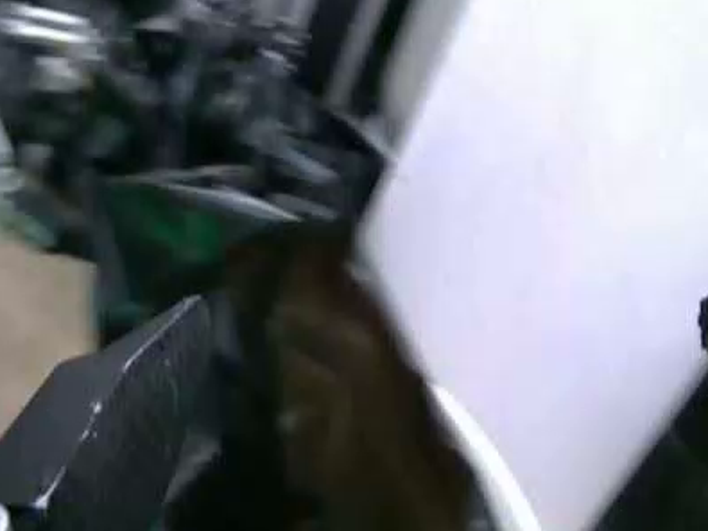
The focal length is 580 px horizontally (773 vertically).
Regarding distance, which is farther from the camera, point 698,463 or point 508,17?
point 508,17

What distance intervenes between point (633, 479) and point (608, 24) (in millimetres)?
396

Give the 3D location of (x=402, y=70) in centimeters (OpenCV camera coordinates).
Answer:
(11.2, -32.8, 132.7)

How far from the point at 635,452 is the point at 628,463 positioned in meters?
0.012

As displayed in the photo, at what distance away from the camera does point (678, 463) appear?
44.8 centimetres

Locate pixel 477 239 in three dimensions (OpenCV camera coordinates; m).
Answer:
(0.170, -0.026, 0.790)

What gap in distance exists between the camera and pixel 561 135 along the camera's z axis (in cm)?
69.4

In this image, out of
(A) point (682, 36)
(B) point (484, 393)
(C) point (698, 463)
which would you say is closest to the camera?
(C) point (698, 463)

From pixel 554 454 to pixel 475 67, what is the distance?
17.34 inches

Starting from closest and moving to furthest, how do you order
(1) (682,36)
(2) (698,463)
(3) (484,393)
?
(2) (698,463)
(1) (682,36)
(3) (484,393)

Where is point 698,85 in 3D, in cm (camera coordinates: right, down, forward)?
(34.0, -13.4, 55.7)

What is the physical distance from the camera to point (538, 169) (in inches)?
28.18

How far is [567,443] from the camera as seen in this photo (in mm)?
609

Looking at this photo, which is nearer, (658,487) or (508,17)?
(658,487)

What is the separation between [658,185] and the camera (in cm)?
57.3

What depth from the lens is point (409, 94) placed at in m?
1.286

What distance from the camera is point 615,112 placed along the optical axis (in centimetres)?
63.3

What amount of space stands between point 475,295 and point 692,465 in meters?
0.363

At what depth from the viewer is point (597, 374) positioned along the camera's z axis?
0.594 m

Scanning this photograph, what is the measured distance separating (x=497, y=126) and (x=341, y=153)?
0.320 metres

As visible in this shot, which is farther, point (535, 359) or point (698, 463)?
point (535, 359)

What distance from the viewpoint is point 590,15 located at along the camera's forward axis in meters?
0.687

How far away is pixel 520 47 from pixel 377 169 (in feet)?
1.104
